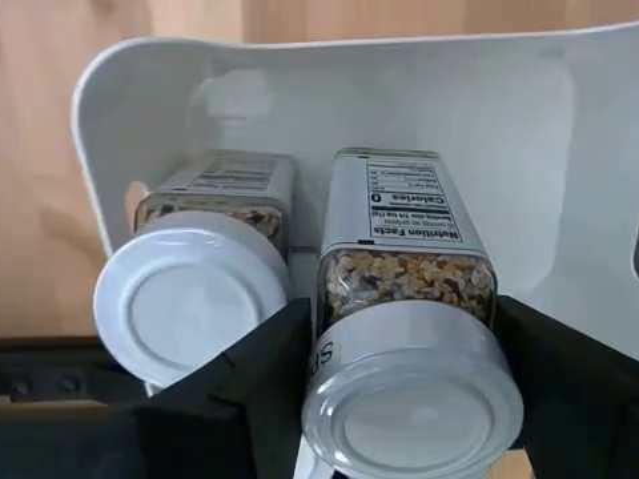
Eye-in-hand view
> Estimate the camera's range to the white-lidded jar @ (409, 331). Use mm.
Approximately 79 mm
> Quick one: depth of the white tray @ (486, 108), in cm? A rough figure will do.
Approximately 19 cm
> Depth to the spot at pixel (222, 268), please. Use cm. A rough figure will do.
Approximately 10 cm
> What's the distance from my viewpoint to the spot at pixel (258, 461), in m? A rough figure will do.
Approximately 0.07 m
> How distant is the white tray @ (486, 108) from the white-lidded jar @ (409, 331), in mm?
Approximately 151 mm
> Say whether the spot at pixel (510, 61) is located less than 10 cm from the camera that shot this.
No
